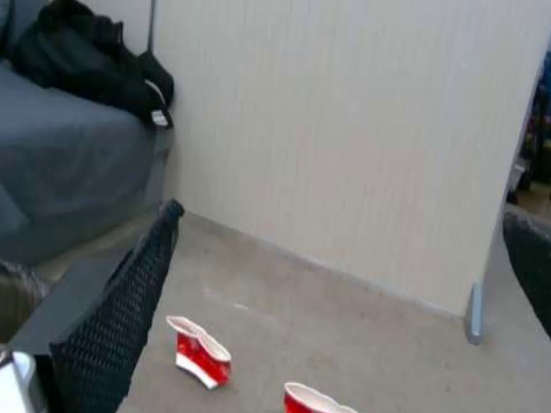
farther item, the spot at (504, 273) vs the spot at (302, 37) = the spot at (504, 273)
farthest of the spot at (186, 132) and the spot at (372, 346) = the spot at (186, 132)
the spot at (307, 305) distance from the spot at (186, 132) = 0.68 meters
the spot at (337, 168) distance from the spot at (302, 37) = 0.35 meters
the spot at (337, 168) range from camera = 1.31 meters
